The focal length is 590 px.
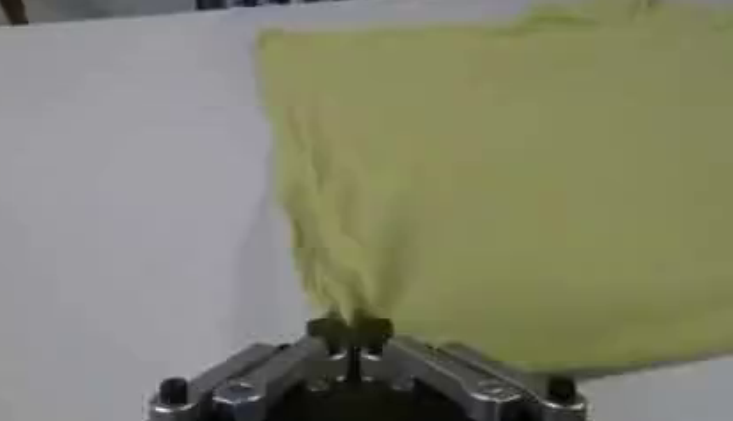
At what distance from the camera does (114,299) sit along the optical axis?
0.269 metres

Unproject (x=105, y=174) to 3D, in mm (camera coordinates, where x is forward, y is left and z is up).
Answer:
(358, 167, 23)

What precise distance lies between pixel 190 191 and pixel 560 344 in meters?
0.218

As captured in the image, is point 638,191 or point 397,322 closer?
point 397,322

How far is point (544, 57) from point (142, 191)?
1.160 feet

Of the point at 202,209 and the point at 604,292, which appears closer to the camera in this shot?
the point at 604,292

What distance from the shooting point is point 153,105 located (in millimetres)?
439

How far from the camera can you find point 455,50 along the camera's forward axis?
1.692 ft

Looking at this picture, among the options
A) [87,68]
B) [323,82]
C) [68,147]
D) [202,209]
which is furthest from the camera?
[87,68]

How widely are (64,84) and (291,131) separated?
0.229 meters

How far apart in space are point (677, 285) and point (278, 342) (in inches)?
7.33

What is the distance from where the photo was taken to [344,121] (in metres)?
0.404

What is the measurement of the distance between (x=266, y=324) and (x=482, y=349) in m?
0.093

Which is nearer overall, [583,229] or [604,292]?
[604,292]

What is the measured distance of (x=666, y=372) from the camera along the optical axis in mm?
248

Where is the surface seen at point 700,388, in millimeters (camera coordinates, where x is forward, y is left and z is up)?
(242, -129, -69)

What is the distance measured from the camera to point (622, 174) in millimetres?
363

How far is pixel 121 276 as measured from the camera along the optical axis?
0.929 feet

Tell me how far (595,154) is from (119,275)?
0.293 m

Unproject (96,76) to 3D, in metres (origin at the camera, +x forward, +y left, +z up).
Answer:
(0.483, 0.235, 0.116)

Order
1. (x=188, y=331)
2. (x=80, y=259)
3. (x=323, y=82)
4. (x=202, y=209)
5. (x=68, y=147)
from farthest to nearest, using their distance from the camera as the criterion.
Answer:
(x=323, y=82) > (x=68, y=147) > (x=202, y=209) > (x=80, y=259) > (x=188, y=331)

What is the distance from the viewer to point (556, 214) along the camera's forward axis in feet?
1.077

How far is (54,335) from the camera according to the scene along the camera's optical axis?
0.825ft
